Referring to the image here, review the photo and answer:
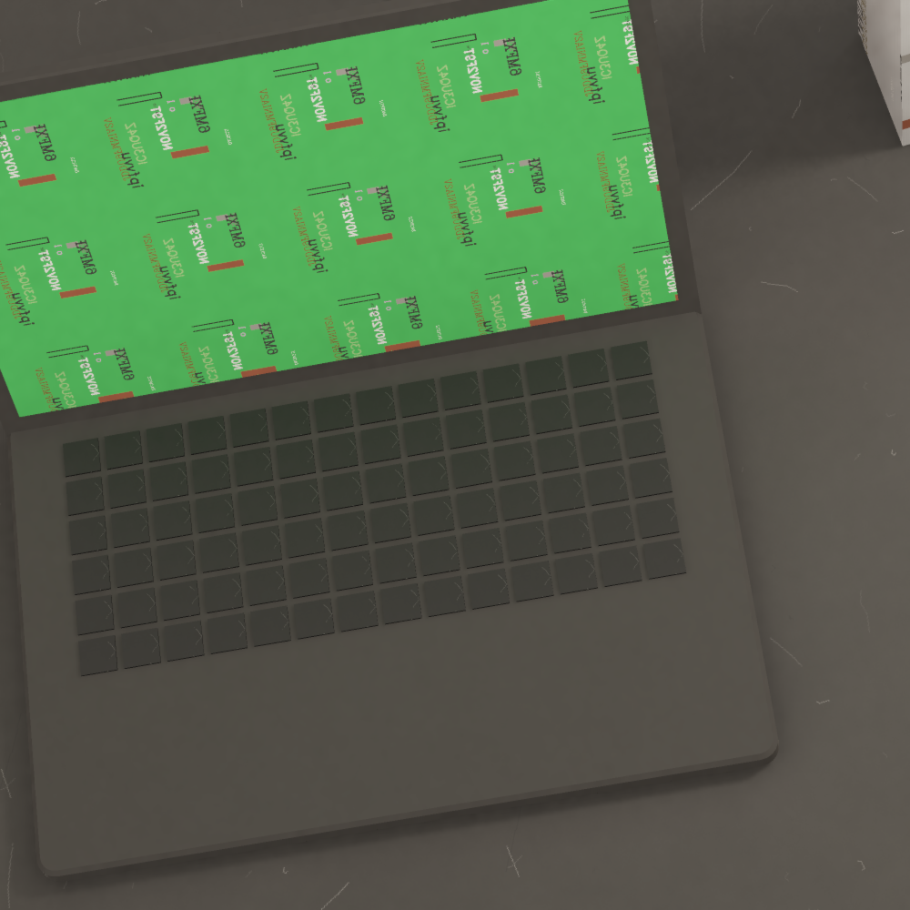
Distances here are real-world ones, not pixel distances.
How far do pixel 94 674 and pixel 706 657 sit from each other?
263mm

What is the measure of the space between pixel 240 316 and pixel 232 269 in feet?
0.09

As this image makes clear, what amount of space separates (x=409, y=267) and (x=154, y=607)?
0.18 meters

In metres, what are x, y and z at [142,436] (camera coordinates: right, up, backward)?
(-0.139, 0.008, -1.364)

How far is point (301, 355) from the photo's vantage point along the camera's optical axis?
4.435ft

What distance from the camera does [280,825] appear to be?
1281mm

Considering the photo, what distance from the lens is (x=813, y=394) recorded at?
1340 millimetres

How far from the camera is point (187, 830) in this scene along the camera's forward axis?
1.28 m

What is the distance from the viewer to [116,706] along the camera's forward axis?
1.31 meters

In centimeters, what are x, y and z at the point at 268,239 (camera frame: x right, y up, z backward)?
(-7.9, 9.1, -130.2)

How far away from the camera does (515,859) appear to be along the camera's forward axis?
1273 millimetres

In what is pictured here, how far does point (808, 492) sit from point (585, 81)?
20.7 cm

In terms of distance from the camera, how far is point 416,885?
127.4 centimetres

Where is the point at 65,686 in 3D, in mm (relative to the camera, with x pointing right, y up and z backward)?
(-167, -99, -1320)

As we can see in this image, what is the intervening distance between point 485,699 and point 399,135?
0.24 m

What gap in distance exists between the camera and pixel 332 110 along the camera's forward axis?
1.25 metres

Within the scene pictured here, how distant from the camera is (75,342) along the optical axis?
52.62 inches

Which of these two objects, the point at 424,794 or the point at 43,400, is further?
the point at 43,400

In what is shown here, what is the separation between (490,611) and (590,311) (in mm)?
142
